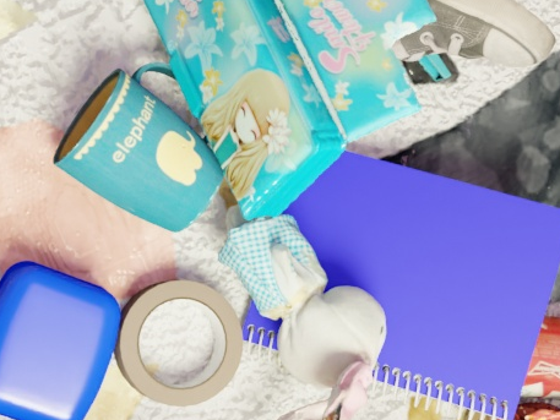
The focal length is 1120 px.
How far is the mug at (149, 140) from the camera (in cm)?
80.7
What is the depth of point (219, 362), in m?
0.82
